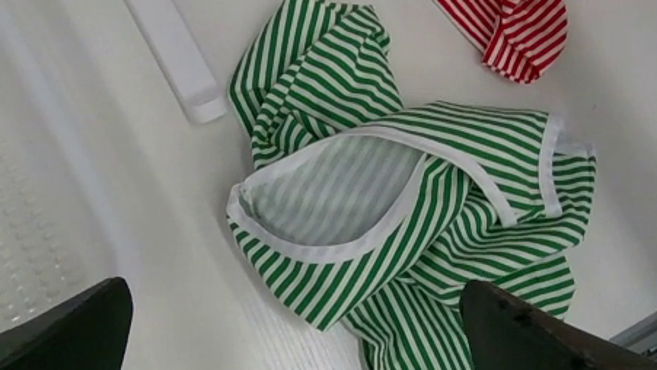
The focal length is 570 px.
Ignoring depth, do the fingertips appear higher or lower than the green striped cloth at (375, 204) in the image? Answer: In the image, the fingertips appear lower than the green striped cloth at (375, 204).
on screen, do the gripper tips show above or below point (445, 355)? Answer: In the photo, the gripper tips are above point (445, 355).
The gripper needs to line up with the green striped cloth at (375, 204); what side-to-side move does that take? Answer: Around 4.8 cm right.
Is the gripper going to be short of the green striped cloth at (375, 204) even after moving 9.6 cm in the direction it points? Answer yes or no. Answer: Yes
